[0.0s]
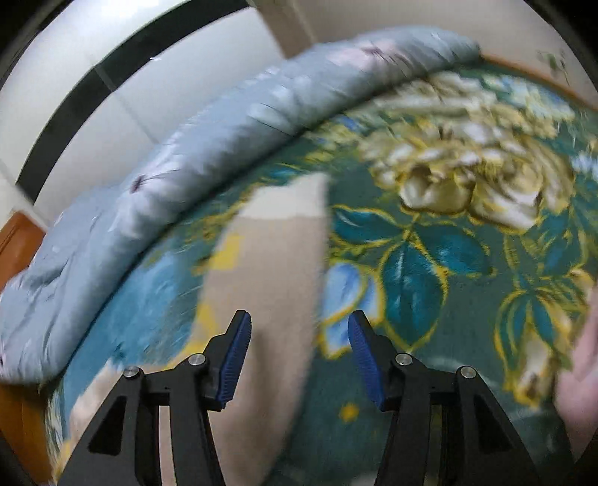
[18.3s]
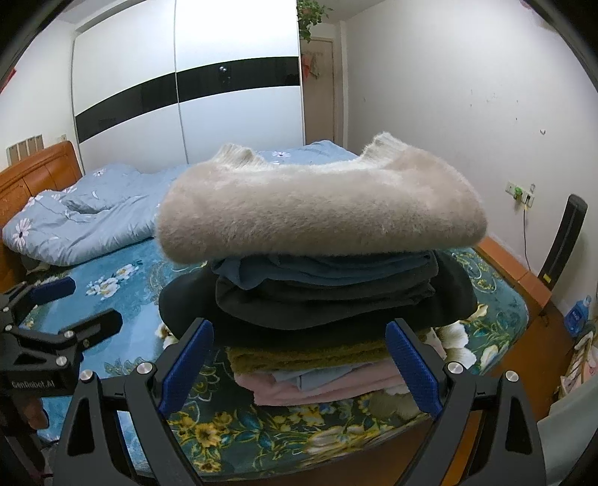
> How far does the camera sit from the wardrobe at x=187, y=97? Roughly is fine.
138 cm
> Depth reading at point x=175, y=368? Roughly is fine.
7 cm
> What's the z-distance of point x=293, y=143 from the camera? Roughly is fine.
191 cm
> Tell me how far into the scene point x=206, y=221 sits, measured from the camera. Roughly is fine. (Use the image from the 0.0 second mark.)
27 cm
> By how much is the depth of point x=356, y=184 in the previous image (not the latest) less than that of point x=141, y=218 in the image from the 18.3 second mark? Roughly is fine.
53 cm
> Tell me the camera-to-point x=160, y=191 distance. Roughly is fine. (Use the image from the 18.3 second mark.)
91 cm
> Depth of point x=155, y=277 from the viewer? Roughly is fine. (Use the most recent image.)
54 cm
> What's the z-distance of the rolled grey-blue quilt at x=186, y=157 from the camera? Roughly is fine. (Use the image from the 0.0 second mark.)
28 cm
